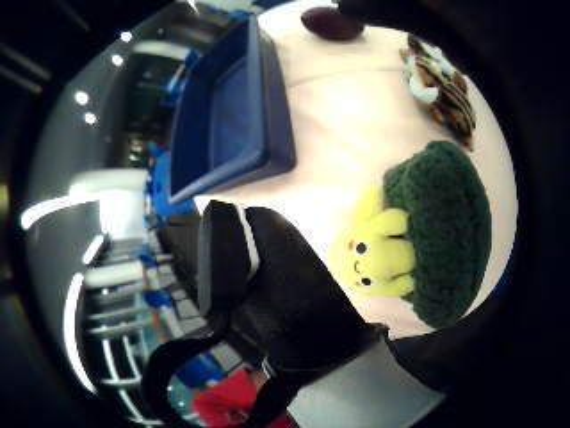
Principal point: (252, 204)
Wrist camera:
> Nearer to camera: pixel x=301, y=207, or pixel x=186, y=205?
pixel x=301, y=207
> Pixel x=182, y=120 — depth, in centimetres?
26.5 cm
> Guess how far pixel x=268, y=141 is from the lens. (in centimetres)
8.8 cm
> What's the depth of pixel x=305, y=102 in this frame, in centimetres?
15.2 cm
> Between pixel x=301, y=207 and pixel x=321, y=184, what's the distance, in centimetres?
3.8 cm
